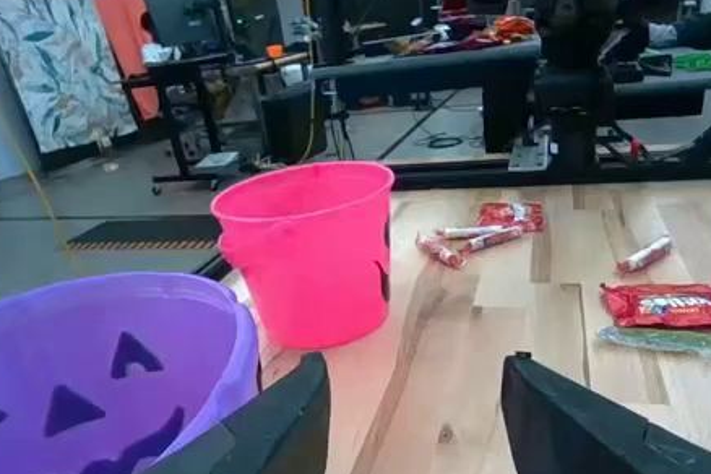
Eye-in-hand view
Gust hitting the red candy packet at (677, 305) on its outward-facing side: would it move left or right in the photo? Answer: left
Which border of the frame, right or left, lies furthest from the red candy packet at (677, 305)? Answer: left
